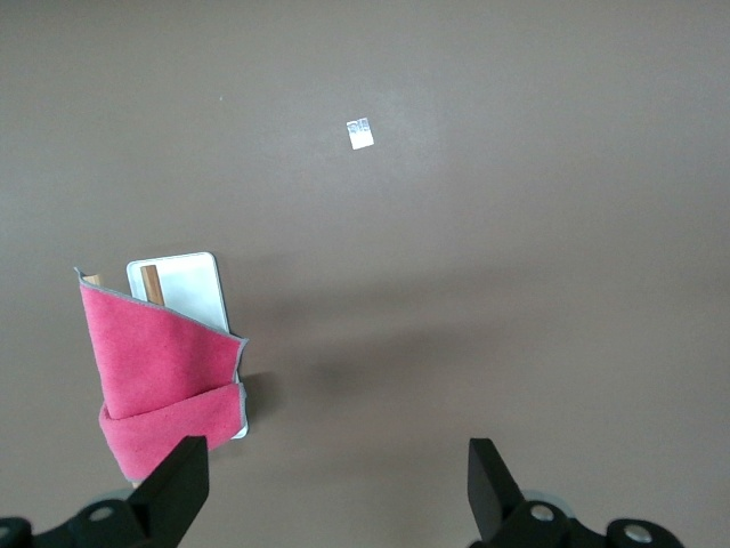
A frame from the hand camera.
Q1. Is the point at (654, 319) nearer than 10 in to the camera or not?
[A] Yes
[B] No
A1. [B]

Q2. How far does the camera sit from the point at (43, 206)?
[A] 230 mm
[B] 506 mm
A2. [B]

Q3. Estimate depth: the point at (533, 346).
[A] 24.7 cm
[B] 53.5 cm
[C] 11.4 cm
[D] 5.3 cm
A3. [B]

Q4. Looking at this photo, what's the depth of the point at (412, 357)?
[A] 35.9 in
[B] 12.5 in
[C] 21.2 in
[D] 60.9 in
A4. [C]

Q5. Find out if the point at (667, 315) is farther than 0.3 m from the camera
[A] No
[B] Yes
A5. [B]

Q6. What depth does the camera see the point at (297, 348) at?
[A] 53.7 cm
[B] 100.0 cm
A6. [A]

